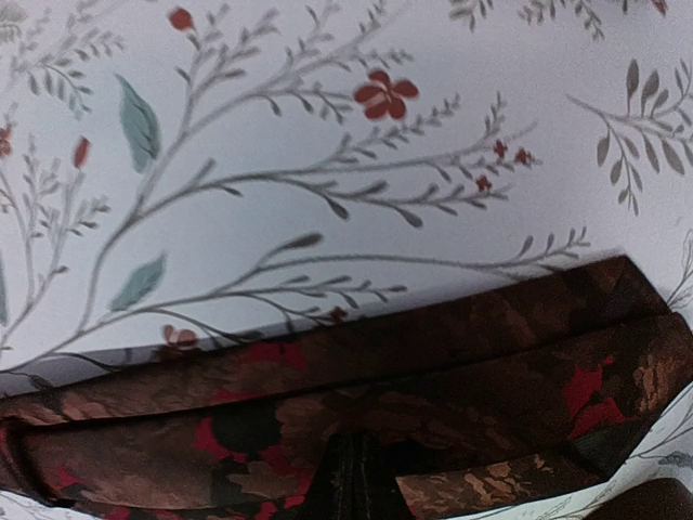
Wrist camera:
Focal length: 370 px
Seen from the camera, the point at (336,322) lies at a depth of 0.095 m.
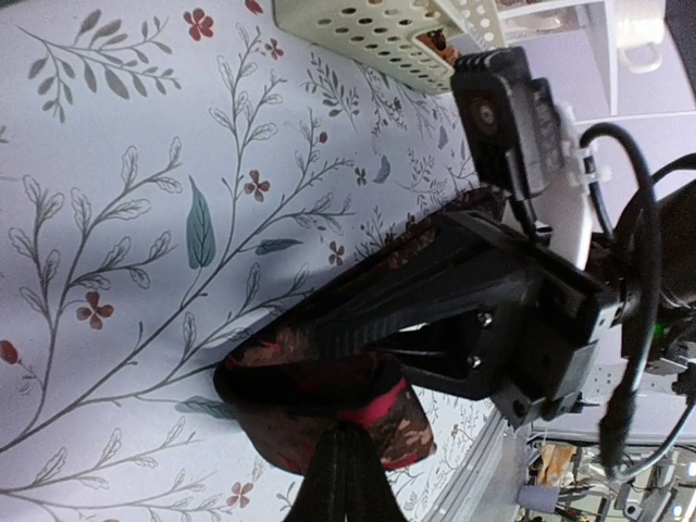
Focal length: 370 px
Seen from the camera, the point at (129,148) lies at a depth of 0.112 m.
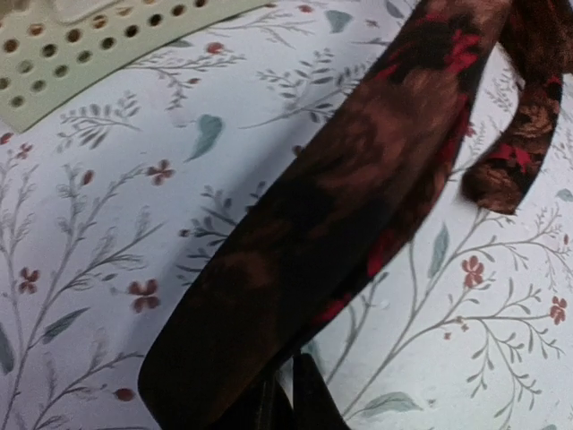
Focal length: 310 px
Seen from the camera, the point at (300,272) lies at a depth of 0.086 m.
